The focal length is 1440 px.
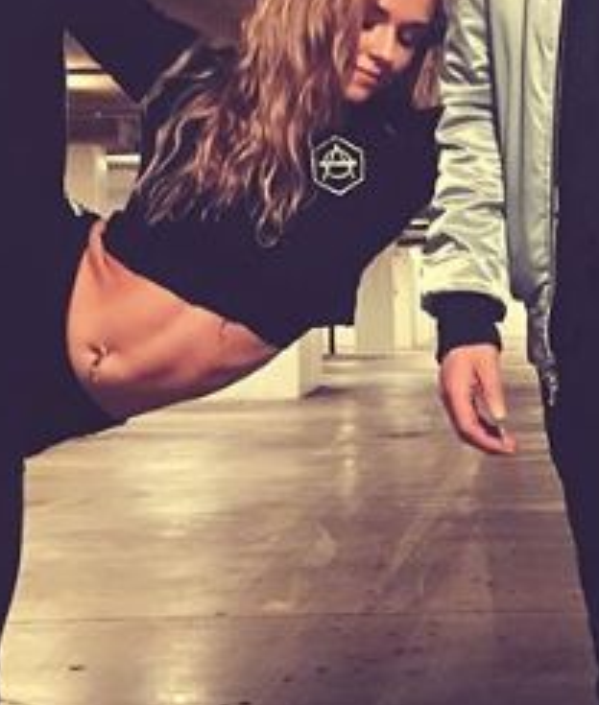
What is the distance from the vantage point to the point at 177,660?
406cm

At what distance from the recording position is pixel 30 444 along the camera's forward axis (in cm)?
168

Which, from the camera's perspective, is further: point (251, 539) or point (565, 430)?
point (251, 539)

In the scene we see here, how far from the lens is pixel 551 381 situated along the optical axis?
64.1 inches

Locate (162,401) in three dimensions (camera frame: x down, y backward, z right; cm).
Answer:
(6, -173, -16)

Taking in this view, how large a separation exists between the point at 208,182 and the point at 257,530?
15.9 ft

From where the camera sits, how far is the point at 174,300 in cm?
166

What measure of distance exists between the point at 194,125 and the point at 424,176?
30cm

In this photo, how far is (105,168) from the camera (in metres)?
16.7

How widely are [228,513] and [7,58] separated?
560cm

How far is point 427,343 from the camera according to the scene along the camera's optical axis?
1425 inches

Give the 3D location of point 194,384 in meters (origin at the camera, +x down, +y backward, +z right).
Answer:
(0.04, -1.74, -0.12)

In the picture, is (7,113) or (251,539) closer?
(7,113)

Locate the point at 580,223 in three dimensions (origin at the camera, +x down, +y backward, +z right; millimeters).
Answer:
(-144, -1574, 310)

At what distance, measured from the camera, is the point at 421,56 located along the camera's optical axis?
176 cm

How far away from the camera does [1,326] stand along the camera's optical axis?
1.63 meters

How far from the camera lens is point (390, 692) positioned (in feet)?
11.9

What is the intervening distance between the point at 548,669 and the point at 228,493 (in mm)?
4202

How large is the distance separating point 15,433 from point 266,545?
4398 mm

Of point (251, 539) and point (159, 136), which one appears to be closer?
point (159, 136)

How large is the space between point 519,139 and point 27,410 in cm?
63
